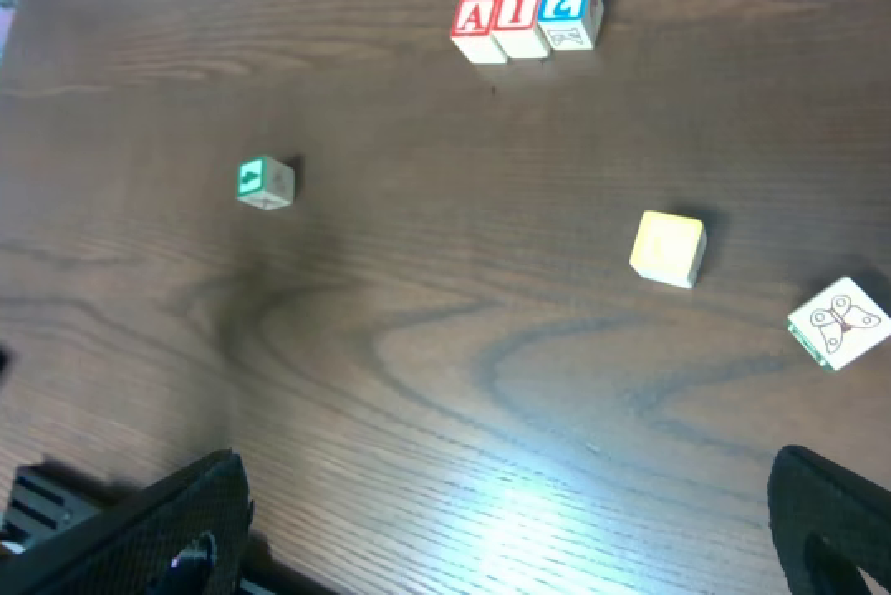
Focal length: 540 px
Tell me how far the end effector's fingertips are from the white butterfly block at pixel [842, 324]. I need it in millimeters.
~199mm

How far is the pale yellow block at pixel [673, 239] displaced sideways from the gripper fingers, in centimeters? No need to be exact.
8cm to the right

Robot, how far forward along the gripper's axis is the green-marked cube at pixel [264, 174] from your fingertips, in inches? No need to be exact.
~13in

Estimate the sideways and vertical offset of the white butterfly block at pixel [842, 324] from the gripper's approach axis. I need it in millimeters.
145mm to the right, 35mm down

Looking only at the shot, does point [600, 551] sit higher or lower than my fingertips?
lower

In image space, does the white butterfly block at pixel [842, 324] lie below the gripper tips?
no

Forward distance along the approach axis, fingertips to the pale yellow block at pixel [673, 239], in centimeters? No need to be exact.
~18cm

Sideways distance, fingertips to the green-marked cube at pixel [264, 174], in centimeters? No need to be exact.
18cm to the left

